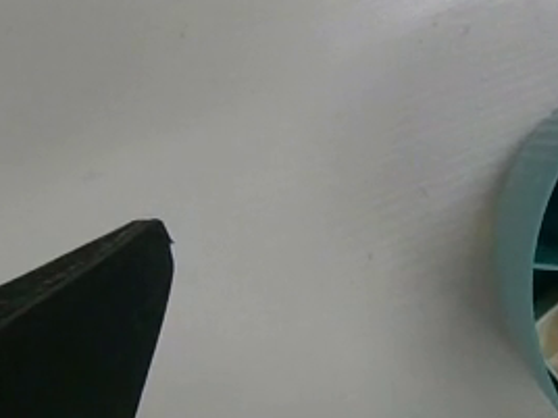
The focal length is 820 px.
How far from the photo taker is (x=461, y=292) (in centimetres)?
33.2

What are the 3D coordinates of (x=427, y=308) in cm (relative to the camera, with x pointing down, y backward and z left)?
(4.1, -33.4, -6.1)

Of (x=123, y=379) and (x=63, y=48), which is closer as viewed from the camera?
(x=123, y=379)

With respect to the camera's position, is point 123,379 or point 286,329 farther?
point 286,329

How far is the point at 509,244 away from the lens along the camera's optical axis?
277 millimetres

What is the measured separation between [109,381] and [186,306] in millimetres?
209

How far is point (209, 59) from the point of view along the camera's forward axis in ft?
1.09

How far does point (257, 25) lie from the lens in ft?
1.08

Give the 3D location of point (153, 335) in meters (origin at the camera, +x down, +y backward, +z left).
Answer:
(0.022, -0.153, 0.021)

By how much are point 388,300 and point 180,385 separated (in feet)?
0.29

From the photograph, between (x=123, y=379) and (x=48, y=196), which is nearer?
(x=123, y=379)

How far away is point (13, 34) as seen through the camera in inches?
13.32

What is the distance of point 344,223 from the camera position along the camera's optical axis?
0.33 metres

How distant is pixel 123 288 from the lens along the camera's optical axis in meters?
0.14

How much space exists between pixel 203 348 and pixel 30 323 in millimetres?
237

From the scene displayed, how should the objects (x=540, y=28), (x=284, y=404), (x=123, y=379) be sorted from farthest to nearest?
(x=284, y=404) > (x=540, y=28) > (x=123, y=379)

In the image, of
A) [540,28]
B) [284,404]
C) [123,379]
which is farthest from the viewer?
[284,404]

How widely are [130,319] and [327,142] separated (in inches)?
7.92

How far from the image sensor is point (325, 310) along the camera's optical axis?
0.34 meters

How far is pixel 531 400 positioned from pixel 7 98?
0.24 meters

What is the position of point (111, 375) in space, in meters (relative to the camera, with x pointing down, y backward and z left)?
(0.025, -0.134, 0.025)

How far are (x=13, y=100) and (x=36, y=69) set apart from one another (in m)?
0.01

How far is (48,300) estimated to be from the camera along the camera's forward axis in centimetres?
11.4
